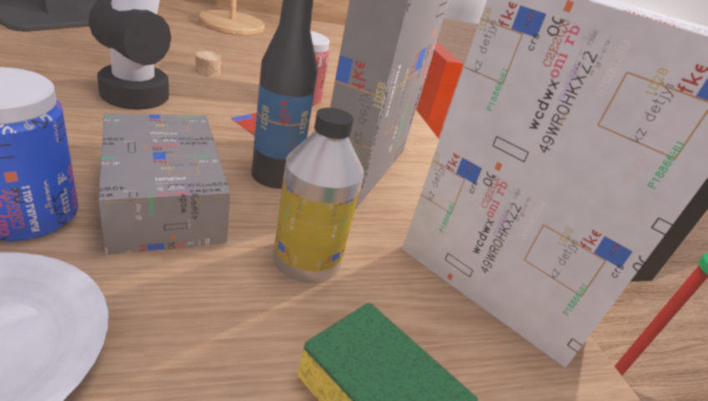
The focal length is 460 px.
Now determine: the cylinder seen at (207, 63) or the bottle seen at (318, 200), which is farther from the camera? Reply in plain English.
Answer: The cylinder, it's more distant.
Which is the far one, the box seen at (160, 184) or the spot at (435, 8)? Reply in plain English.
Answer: the spot at (435, 8)
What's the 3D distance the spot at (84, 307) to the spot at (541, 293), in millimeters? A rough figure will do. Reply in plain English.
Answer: Somewhere around 362 mm.
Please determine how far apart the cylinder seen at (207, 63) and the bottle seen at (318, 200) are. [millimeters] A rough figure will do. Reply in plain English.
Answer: Roughly 492 mm in a straight line.
